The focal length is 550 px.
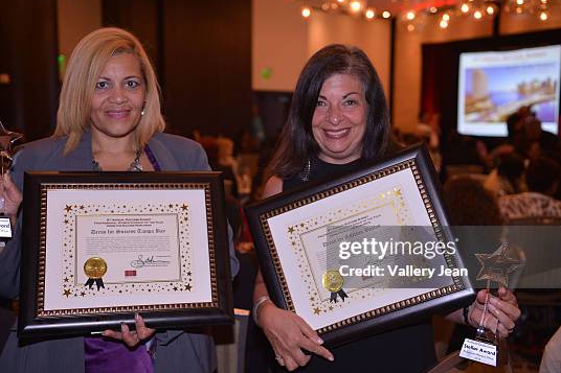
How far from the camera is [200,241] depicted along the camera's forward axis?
5.88 ft

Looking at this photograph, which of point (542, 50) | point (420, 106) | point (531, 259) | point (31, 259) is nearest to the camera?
point (31, 259)

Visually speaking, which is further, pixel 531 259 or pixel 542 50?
pixel 542 50

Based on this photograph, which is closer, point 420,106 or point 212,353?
point 212,353

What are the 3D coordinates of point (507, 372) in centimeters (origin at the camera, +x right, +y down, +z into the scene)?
(79, 65, 195)

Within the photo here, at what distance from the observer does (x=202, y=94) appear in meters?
13.1

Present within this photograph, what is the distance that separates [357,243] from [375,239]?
0.19ft

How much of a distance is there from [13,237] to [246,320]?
1.27 metres

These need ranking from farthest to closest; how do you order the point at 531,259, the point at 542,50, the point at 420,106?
the point at 420,106, the point at 542,50, the point at 531,259

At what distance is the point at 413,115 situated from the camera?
1800 centimetres

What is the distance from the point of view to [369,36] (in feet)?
56.0

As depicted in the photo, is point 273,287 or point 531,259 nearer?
point 273,287

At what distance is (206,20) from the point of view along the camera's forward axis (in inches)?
508

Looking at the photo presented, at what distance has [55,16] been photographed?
8.62m

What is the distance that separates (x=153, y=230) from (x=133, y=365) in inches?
19.7

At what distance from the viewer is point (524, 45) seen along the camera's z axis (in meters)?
13.9

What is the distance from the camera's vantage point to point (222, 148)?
319 inches

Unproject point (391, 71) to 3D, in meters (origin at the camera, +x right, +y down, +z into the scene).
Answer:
(3.62, -3.74, 18.00)

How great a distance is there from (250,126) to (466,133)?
661 centimetres

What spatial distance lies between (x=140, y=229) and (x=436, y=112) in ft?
54.1

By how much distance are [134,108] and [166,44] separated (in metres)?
10.9

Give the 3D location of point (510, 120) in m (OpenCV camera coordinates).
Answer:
(3.94, -1.13, 9.56)

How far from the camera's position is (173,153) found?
6.87ft
